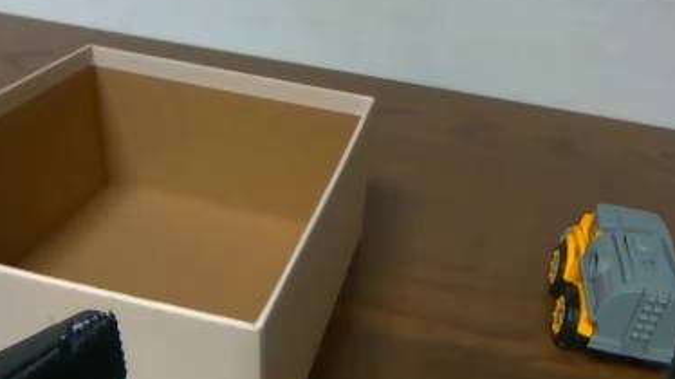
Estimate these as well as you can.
Question: What's the range from the camera to the surface at [462, 107]? Reply in plain English.
Answer: I'd estimate 56.0 cm.

Question: I'd like to know how much farther the surface at [554, 103] is than the surface at [630, 325] from where the camera is. Reply in plain English.
Answer: Roughly 27.9 cm farther from the camera.

Question: From where this photo was taken, how far away is the surface at [123, 110]? Reply in plain English.
Answer: Close to 38.4 cm.

Question: Is the separation between the surface at [535, 69] and the camera under 120 cm? (yes/no)
Answer: yes

Question: how far is the surface at [159, 74] from the surface at [630, 325] in real life
Reply in plain English.
Answer: approx 29.8 cm

Question: How far is the surface at [208, 289] from me, looking through this camera? Reply in plain English.
Answer: About 34.4 cm from the camera.

Question: Give me the direct distance from the surface at [554, 103] to the surface at [535, 69]. Reply in plain English.
Answer: 4.2 cm

